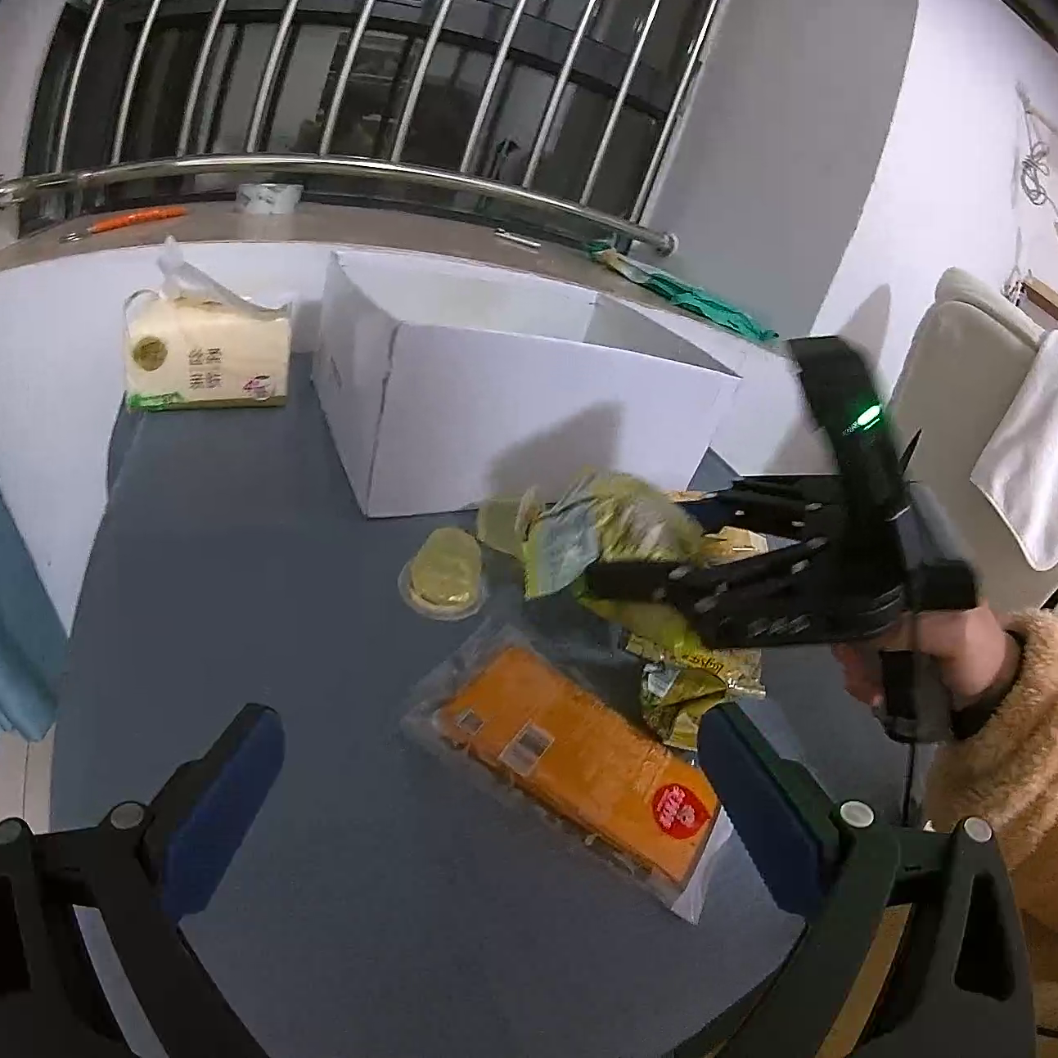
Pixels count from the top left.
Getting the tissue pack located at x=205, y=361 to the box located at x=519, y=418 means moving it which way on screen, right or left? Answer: right
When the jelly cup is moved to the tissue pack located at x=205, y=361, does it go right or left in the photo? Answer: left
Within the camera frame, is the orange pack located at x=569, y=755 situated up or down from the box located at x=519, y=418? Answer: down
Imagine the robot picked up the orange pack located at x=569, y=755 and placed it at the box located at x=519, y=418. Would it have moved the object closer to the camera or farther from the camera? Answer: farther
